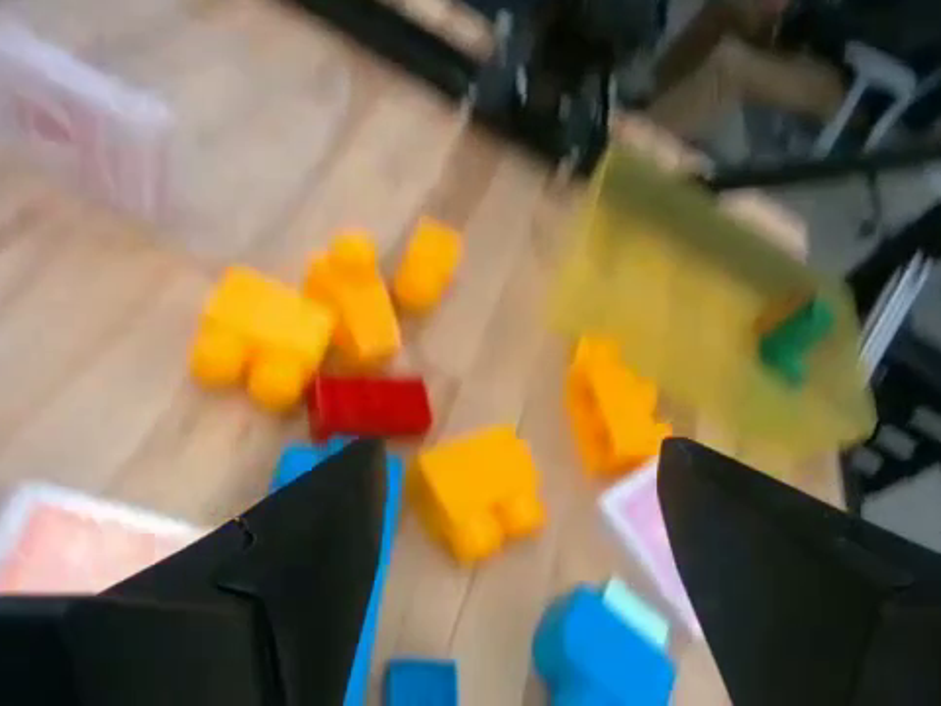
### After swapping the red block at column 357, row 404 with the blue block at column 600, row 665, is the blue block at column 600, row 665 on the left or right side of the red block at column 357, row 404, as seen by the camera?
left

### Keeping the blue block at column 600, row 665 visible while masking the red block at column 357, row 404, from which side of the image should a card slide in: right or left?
left

